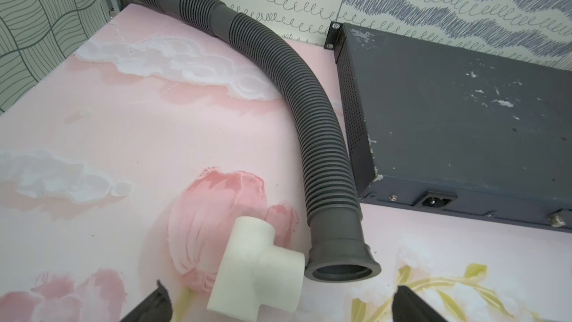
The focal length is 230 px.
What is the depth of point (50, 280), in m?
0.165
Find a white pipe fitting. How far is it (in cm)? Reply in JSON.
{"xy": [259, 278], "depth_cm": 15.7}
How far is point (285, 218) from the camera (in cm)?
22.0
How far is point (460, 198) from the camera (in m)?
0.225
